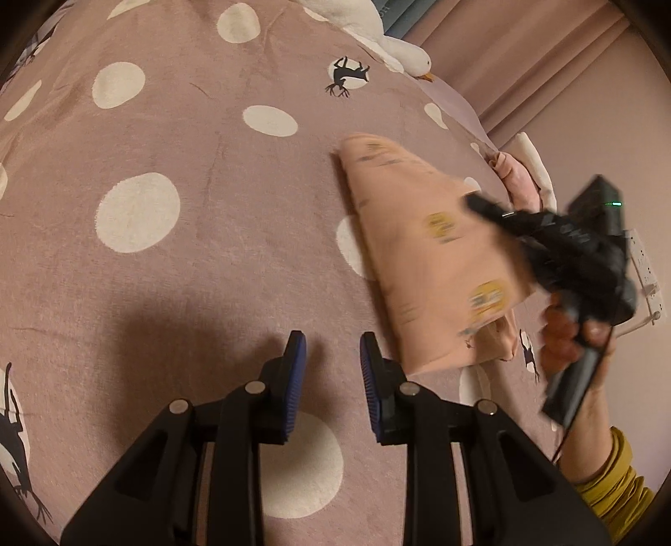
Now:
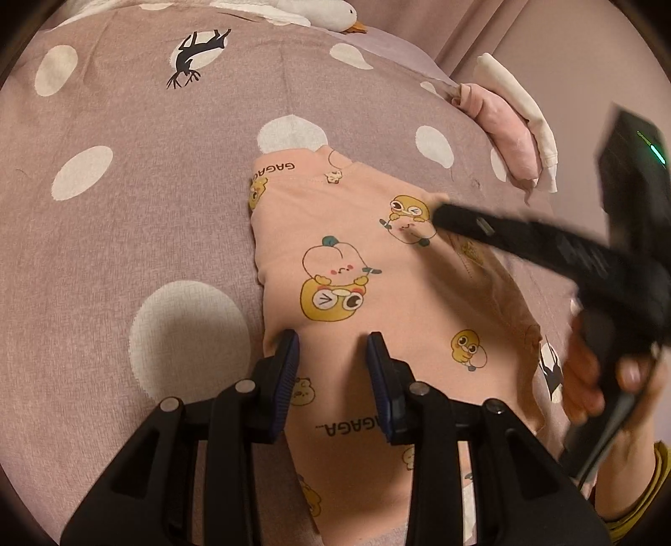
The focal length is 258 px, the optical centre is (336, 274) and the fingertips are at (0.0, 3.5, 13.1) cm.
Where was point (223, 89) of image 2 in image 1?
[369, 114]
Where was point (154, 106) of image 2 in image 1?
[321, 103]
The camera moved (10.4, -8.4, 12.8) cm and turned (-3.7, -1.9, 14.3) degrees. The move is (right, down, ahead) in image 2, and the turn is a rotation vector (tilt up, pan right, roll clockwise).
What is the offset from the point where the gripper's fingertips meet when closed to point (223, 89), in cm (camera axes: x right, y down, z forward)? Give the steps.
Match in image 1: (369, 114)
Lens distortion: too large to triangulate
Depth by eye ≈ 18.8 cm
Right of the camera ≈ -11.2 cm
Down from the camera ≈ -18.3 cm
Offset = (right, down, depth) − fingertips = (-11.2, -18.3, 18.8) − (0.0, 3.5, 13.1) = (-11.2, -21.8, 5.7) cm
Between the fingers? no
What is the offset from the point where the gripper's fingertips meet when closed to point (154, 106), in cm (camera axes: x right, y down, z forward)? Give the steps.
Match in image 1: (321, 103)
Lens distortion: too large to triangulate
Depth by eye ≈ 15.9 cm
Right of the camera ≈ -17.4 cm
Down from the camera ≈ -15.9 cm
Offset = (right, down, depth) − fingertips = (-17.4, -15.9, 15.9) − (0.0, 3.5, 13.1) = (-17.4, -19.4, 2.8) cm
Between the fingers? no
